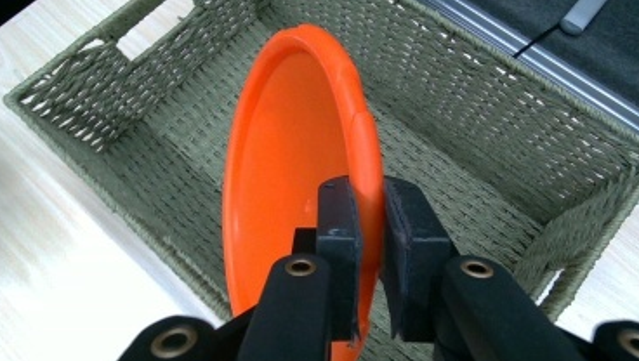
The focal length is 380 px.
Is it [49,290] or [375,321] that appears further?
[49,290]

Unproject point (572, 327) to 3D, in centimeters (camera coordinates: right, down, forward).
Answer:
(21.3, 12.4, 31.2)

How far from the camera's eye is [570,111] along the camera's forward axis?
265mm

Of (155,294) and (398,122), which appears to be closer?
(155,294)

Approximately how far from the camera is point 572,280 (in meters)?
0.220

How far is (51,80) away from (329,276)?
1.060ft

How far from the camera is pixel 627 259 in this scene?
0.326 meters

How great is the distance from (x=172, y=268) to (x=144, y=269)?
142 millimetres

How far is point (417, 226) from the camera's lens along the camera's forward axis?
77 millimetres

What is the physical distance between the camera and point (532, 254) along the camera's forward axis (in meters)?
0.315

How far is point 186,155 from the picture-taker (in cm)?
38.3

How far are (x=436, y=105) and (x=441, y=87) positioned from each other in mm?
28

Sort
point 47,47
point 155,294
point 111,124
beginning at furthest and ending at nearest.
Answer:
point 47,47 > point 111,124 > point 155,294

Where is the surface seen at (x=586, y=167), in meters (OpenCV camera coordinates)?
(0.209, -0.010, 0.290)

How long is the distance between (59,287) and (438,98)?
395mm

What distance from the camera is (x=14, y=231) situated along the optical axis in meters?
0.375

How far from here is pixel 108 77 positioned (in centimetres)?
33.1

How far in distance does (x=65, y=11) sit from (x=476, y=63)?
0.474 meters

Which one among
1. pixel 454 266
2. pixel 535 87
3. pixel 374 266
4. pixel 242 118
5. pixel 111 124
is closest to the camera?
pixel 454 266

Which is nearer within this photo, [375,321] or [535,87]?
[535,87]

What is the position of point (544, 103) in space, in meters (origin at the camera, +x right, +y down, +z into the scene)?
(0.167, -0.057, 0.275)

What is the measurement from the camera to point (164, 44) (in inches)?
13.85

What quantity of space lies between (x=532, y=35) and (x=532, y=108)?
1.144 meters
